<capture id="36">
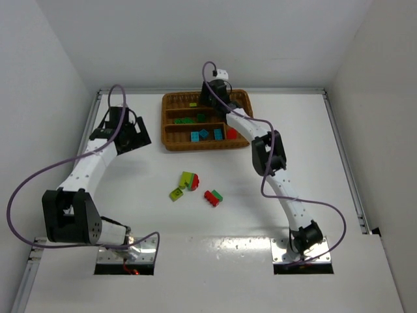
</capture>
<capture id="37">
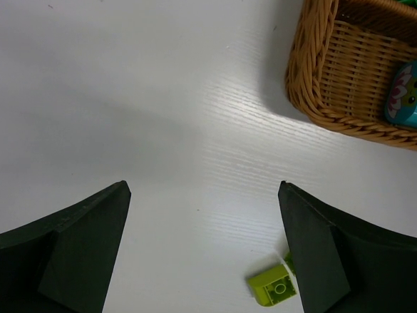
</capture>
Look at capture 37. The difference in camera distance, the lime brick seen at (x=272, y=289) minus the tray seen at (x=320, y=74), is 103 mm.
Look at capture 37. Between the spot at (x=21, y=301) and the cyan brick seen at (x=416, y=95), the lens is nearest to the spot at (x=21, y=301).
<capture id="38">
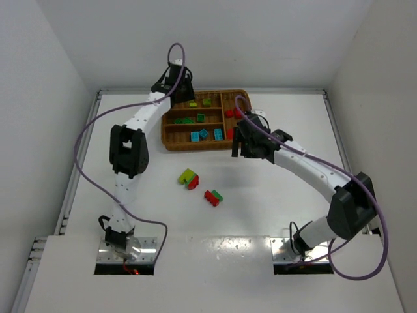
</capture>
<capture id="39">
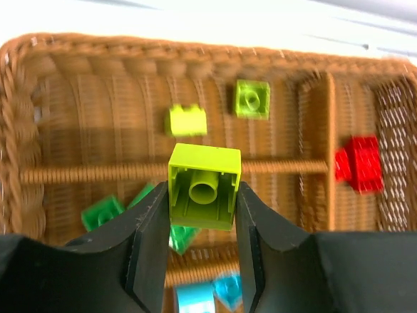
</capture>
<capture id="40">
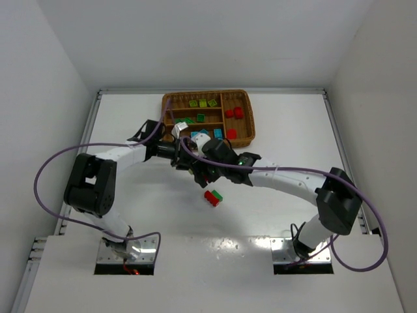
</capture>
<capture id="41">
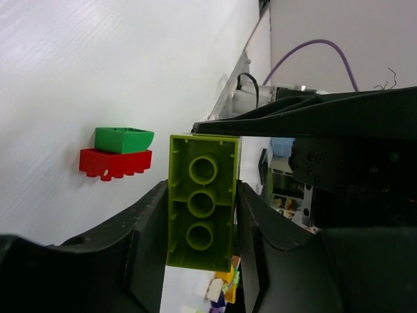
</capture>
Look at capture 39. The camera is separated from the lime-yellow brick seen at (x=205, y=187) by 135 mm.
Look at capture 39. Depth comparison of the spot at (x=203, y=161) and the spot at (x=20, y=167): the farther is the spot at (x=20, y=167).
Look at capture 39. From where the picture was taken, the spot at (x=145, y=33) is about 274 mm away.
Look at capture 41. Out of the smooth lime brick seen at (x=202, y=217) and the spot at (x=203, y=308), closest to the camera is the smooth lime brick seen at (x=202, y=217).
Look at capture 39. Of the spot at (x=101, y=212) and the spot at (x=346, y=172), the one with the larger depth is the spot at (x=346, y=172).
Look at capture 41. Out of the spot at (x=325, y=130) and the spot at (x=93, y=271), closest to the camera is the spot at (x=93, y=271).
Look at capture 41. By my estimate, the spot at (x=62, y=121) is 220 mm from the camera.
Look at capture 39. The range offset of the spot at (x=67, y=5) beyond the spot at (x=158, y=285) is 162 mm.
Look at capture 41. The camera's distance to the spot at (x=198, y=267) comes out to 134 mm.
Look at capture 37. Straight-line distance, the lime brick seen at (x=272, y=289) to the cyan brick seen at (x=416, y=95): 253 mm.
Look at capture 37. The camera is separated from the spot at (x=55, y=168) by 270 mm.
